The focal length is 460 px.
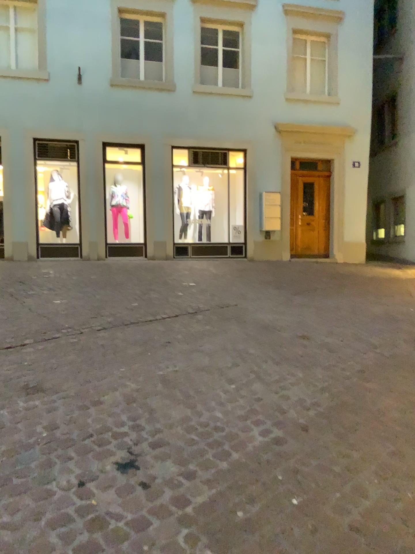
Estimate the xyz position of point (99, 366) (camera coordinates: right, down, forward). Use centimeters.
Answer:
(-80, 71, 341)

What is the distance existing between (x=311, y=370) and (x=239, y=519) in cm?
180

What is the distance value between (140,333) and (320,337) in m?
1.69

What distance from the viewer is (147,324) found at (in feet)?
14.9

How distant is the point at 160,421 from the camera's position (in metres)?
2.58

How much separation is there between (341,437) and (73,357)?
2.10 metres

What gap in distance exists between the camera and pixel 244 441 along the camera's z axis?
241cm

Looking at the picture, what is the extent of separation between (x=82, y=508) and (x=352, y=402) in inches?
70.5

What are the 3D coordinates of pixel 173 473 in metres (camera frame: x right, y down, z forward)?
(-0.16, 0.94, 2.11)

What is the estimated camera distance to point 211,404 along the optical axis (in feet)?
9.27

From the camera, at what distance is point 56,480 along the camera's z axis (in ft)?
6.64

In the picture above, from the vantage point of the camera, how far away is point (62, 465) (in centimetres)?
214

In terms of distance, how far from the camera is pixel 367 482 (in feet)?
6.78

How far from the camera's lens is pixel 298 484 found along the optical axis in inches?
80.5

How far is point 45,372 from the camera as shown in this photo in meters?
3.25

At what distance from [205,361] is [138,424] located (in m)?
1.11

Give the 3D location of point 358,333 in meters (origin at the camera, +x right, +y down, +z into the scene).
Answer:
(1.50, 0.61, 4.50)
